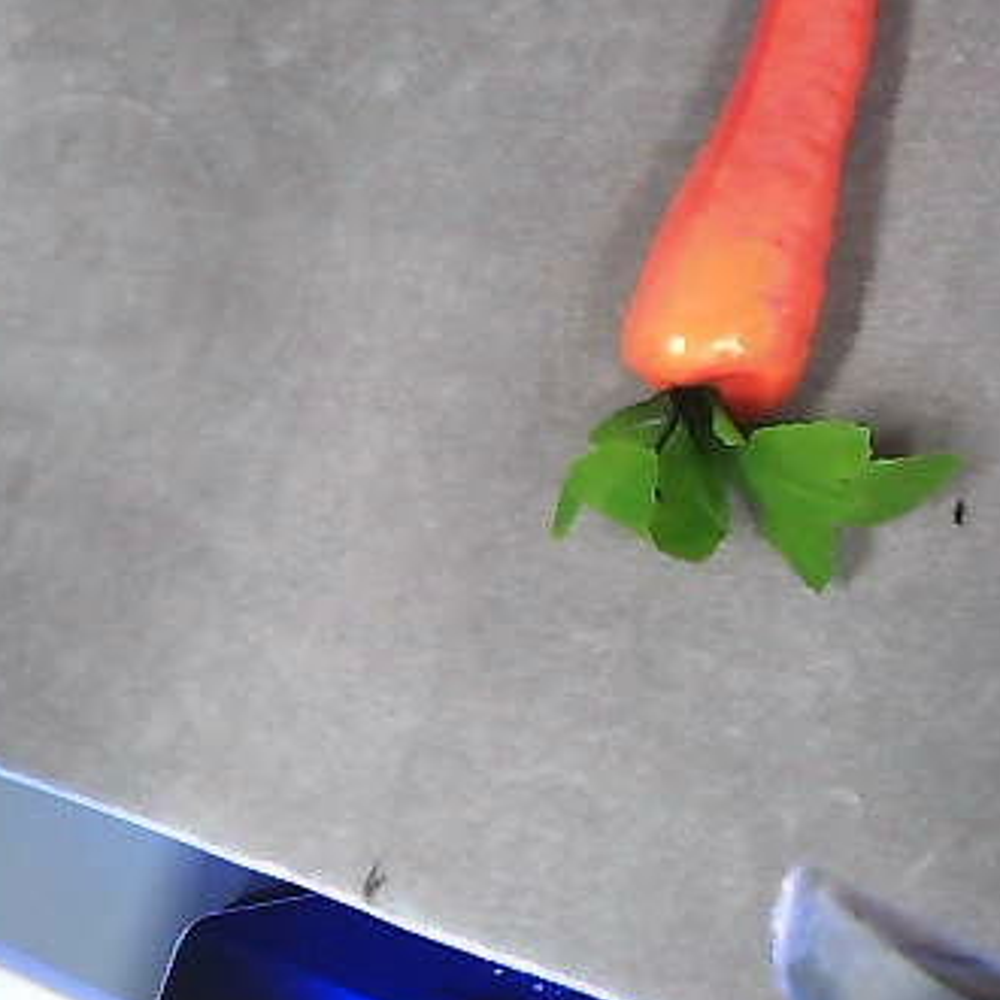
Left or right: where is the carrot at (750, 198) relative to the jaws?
right
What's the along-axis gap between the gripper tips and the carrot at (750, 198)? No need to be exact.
21 cm
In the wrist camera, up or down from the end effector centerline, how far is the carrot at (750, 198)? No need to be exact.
up 5 cm
